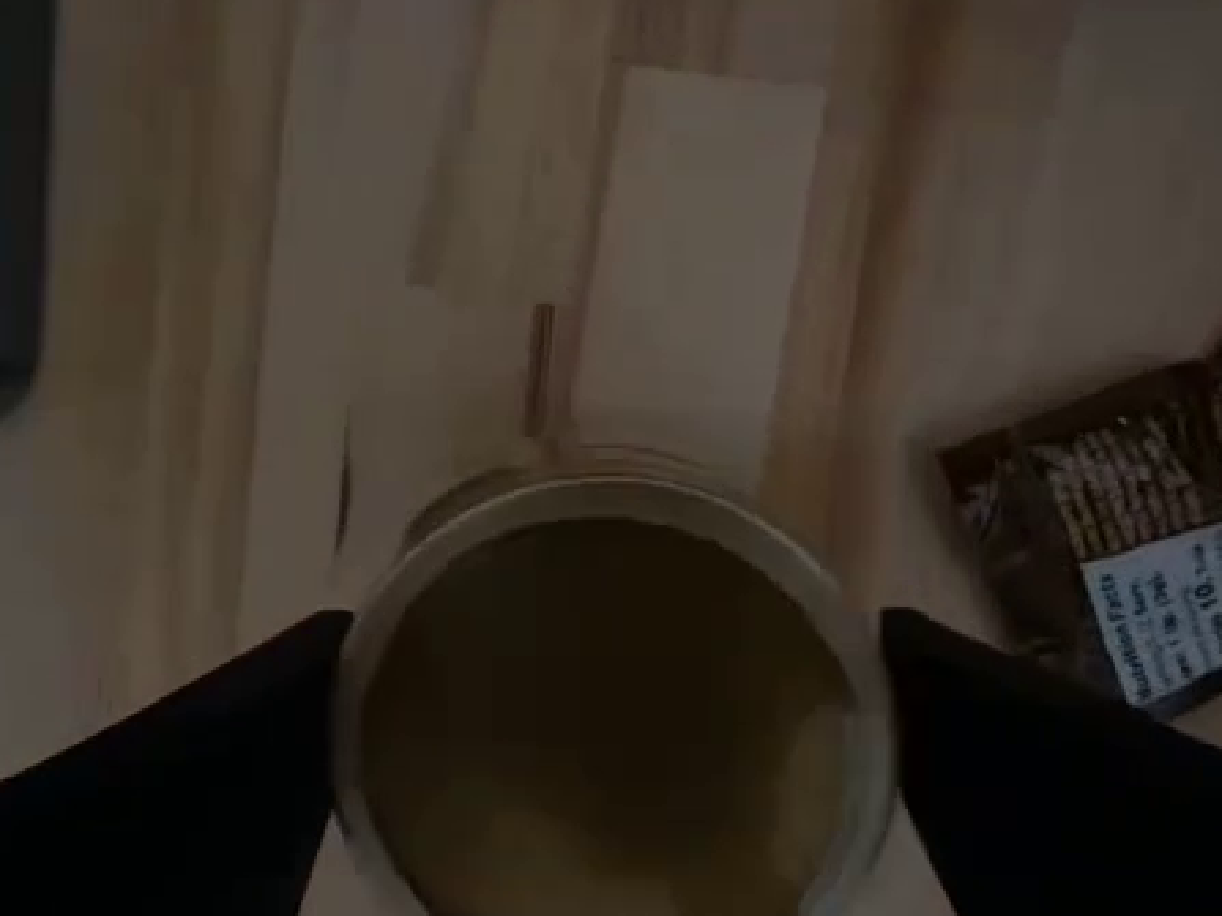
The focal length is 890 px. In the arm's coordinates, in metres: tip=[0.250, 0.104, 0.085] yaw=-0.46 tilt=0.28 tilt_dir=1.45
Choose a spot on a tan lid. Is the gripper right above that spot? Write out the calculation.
Tan lid: at (602, 717)
Spot straight below the gripper: (624, 653)
Gap right in the image: about -0.002 m
Gap up in the image: about -0.002 m
Image right, in the arm's axes = (cos(yaw), sin(yaw)) = (cos(-0.46), sin(-0.46)) = (0.896, -0.444)
Image up, in the arm's axes = (-sin(yaw), cos(yaw)) = (0.444, 0.896)
Move = gap right * image right + gap up * image up = -0.002 * (0.896, -0.444) + (-0.002) * (0.444, 0.896) = (-0.003, -0.001) m
New position = tip + move = (0.250, 0.104) + (-0.003, -0.001) = (0.247, 0.103) m
Distance to move = sqrt((-0.003)^2 + (-0.001)^2) = 0.003 m
Lined up (within 0.02 m)? 0.003 < 0.02, so yes
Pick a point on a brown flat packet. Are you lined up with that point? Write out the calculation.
Brown flat packet: at (1193, 534)
Spot straight below the gripper: (624, 653)
Gap right in the image: about 0.112 m
Gap up in the image: about 0.006 m
Image right, in the arm's axes = (cos(yaw), sin(yaw)) = (cos(-0.46), sin(-0.46)) = (0.896, -0.444)
Image up, in the arm's axes = (-sin(yaw), cos(yaw)) = (0.444, 0.896)
Move = gap right * image right + gap up * image up = 0.112 * (0.896, -0.444) + 0.006 * (0.444, 0.896) = (0.103, -0.044) m
New position = tip + move = (0.250, 0.104) + (0.103, -0.044) = (0.353, 0.060) m
Distance to move = sqrt(0.103^2 + (-0.044)^2) = 0.112 m
Lined up (within 0.02 m)? 0.112 >= 0.02, so no
